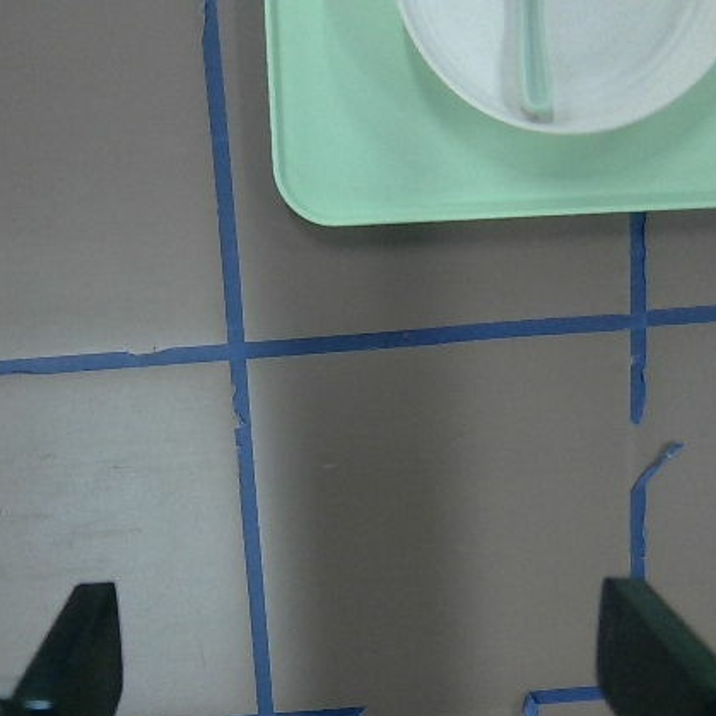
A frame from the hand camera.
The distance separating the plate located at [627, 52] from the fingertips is 0.413 meters.
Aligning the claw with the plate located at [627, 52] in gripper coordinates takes 0.166 meters to the right and 0.174 meters up.
